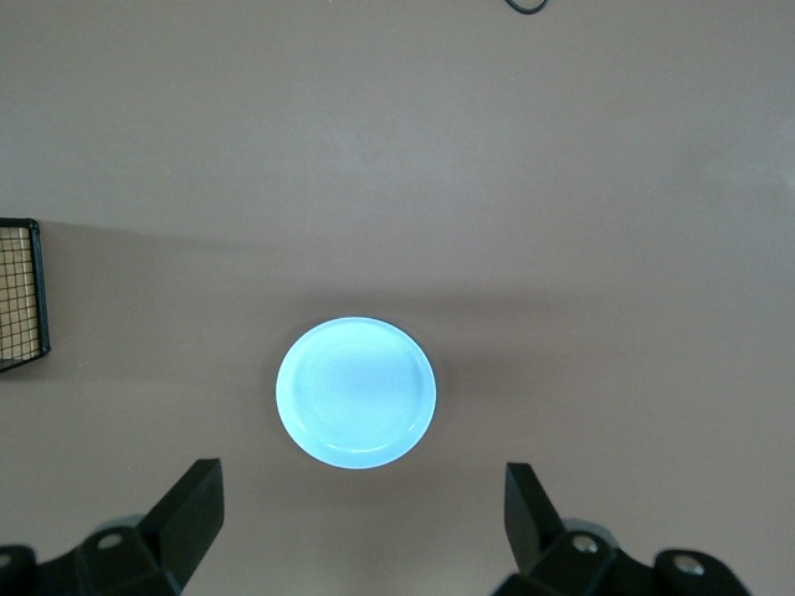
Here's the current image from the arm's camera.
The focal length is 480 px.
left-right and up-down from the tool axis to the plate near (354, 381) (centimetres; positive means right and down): (-4, 8)
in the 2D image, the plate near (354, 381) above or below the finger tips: above
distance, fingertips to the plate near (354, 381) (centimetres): 41
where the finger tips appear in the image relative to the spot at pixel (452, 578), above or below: above
